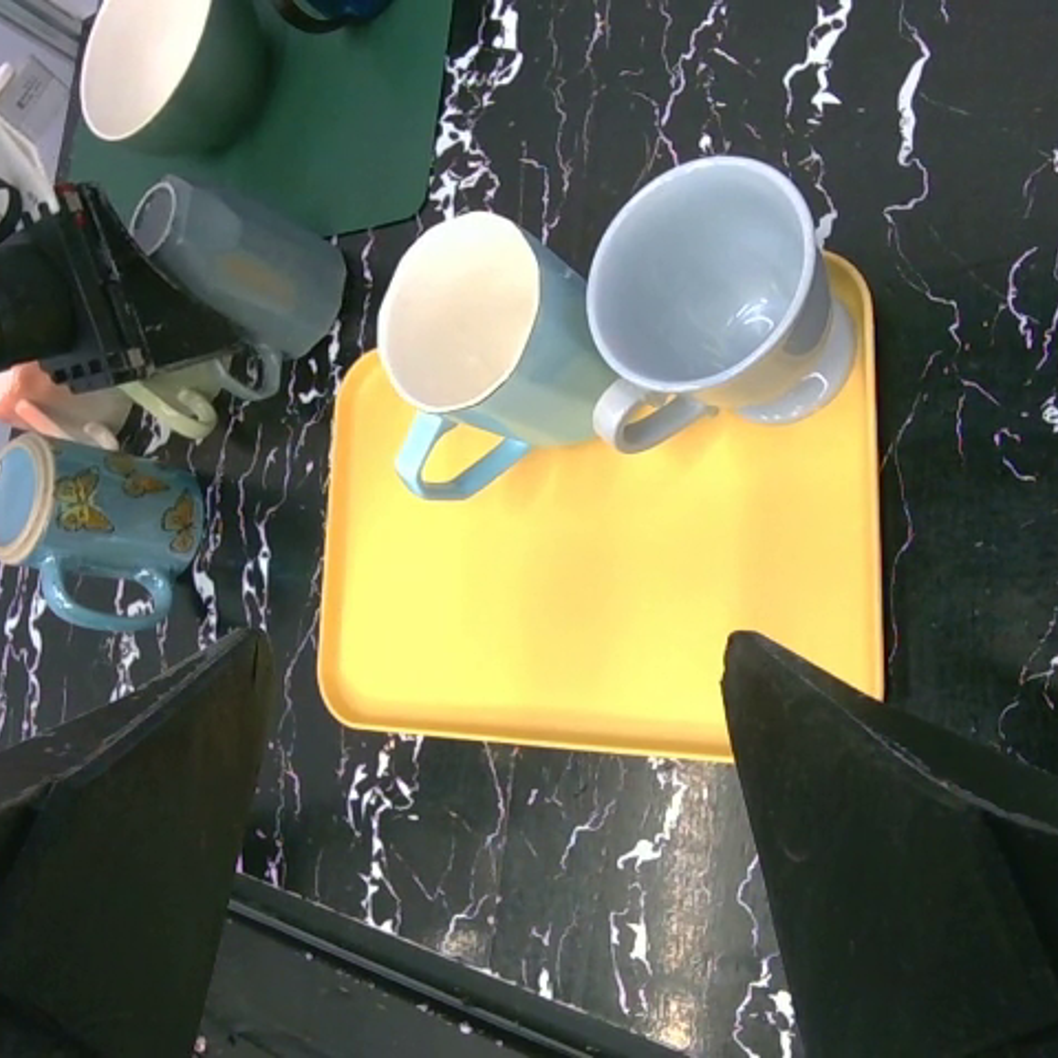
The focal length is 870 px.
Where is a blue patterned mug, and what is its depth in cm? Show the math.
Position in the image: (67, 508)
Opposite edges: (68, 621), (106, 453)
Apparent size = √((106 − 68)² + (621 − 453)²) = 172 px
True size ≈ 10.9 cm
Depth = focal length × true size ÷ apparent size = 870 × 10.9 ÷ 172 = 55.1 cm
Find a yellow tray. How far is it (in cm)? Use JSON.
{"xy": [556, 607], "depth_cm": 42.8}
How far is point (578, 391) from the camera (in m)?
0.367
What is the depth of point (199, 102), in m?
0.587
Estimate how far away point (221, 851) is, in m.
0.122
